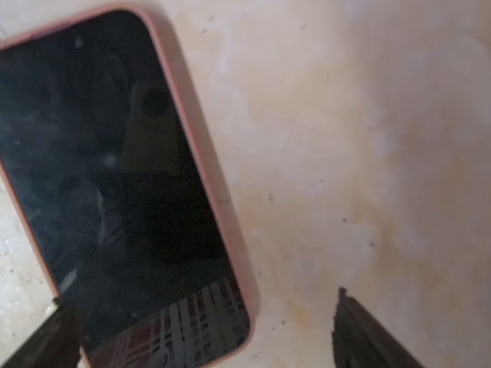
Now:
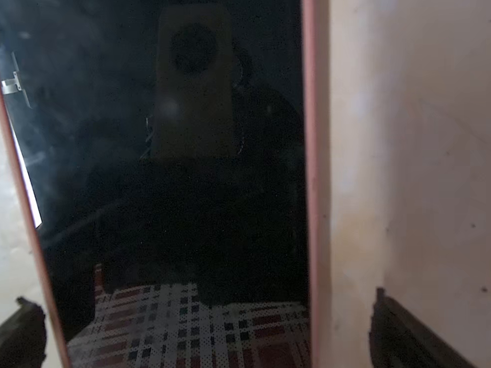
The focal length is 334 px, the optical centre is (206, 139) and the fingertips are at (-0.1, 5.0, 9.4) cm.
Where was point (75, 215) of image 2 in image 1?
[66, 242]
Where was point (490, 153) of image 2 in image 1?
[313, 133]
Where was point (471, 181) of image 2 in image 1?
[309, 153]
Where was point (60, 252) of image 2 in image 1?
[61, 272]
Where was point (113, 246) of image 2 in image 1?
[94, 256]
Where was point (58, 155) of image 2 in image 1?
[49, 207]
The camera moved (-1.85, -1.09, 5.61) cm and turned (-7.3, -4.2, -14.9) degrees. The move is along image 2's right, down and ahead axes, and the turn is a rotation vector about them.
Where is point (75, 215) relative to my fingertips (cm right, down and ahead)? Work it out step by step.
In image 1: (66, 242)
Lens distortion: small, but non-square pixels can throw off triangulation
Depth by eye ≈ 9.1 cm
Right of the camera = (x − centre x) × depth / focal length = (75 − 206) × 9.1 / 334 = -3.6 cm
Down from the camera = (y − centre y) × depth / focal length = (215 − 139) × 9.1 / 334 = 2.1 cm
From the fingertips = (right, down, depth) − fingertips = (-3.6, 2.1, 9.1) − (-0.1, 5.0, 9.4) = (-3.5, -2.9, -0.3) cm
Between the fingers? no
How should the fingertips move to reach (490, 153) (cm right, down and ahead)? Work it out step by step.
In image 1: (313, 133)
Lens distortion: small
Without the rotation = (313, 133) rotated by (7.3, 4.2, 14.9) degrees = (345, 122)
Parallax in x = 345 − 490 = -145 px
Pixels from centre = 345 − 206 = 139 px
Depth = (focal length × move right − pixels from centre × move ahead) / parallax = (334 × (-1.85) − 139 × 5.61) / (-145) = (-617.9 − 779.79) / (-145) = -1397.69 / (-145) = 9.6 cm
Right of the camera = (x − centre x) × depth / focal length = (490 − 206) × 9.6 / 334 = 8.2 cm
Down from the camera = (y − centre y) × depth / focal length = (153 − 139) × 9.6 / 334 = 0.4 cm
From the fingertips = (right, down, depth) − fingertips = (8.2, 0.4, 9.6) − (-0.1, 5.0, 9.4) = (8.3, -4.6, 0.2) cm
Between the fingers? no
